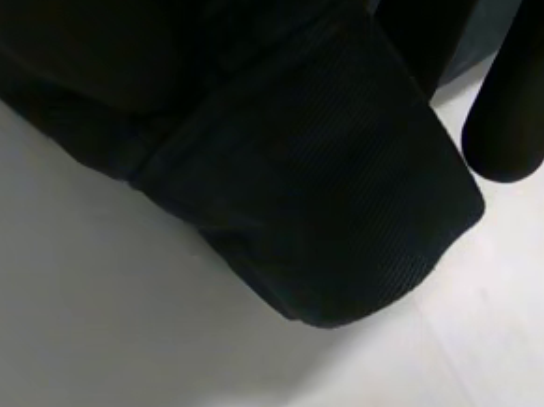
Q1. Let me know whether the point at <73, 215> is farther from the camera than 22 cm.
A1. No

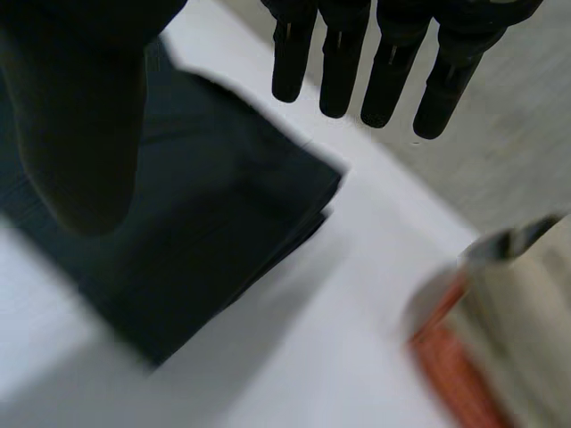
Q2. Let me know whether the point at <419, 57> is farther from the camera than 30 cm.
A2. Yes

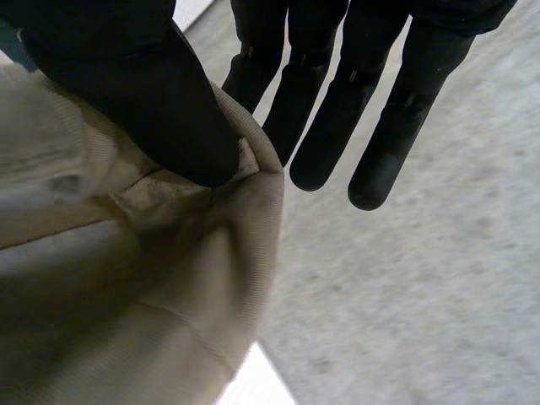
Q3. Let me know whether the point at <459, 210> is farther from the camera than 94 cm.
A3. No

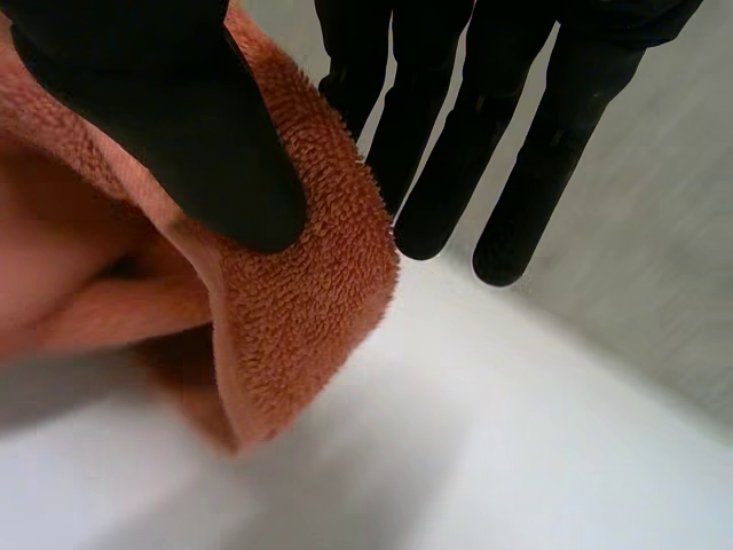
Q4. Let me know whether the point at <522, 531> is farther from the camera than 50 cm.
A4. No

